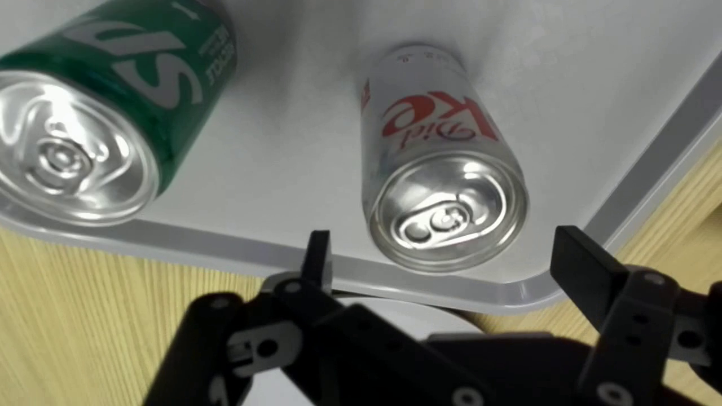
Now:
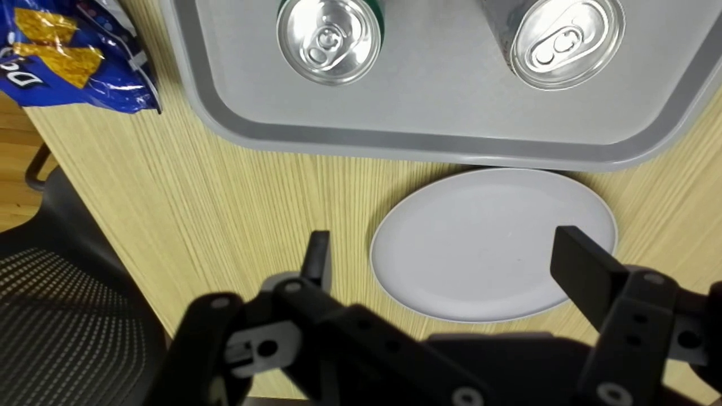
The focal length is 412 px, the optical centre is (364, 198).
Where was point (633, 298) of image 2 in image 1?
on the gripper
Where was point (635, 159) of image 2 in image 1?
[530, 306]
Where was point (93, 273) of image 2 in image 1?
out of view
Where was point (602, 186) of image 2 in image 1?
[492, 325]
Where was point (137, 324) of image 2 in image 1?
out of view
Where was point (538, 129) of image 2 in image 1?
hidden
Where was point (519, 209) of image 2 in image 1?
hidden
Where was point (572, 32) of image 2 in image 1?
[456, 210]
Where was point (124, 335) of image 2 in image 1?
out of view
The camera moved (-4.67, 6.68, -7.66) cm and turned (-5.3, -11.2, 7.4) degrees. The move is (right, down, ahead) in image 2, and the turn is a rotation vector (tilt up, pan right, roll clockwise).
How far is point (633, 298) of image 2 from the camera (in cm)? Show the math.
In image 1: it moves with the camera, so can't triangulate
Depth ≈ 9.8 cm
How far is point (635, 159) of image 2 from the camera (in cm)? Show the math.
In image 1: (530, 306)
Lens distortion: small
Corrected for the turn = (530, 306) rotated by (5.3, 11.2, -7.4) degrees = (640, 246)
Disparity in y = 246 − 159 = 87 px
Pixels from centre = 246 − 198 = 48 px
Depth = (focal length × move down − pixels from centre × move ahead) ÷ disparity = (412 × 6.68 − 48 × (-7.66)) ÷ 87 = (2752.16 − (-367.68)) ÷ 87 = 3119.84 ÷ 87 = 35.9 cm
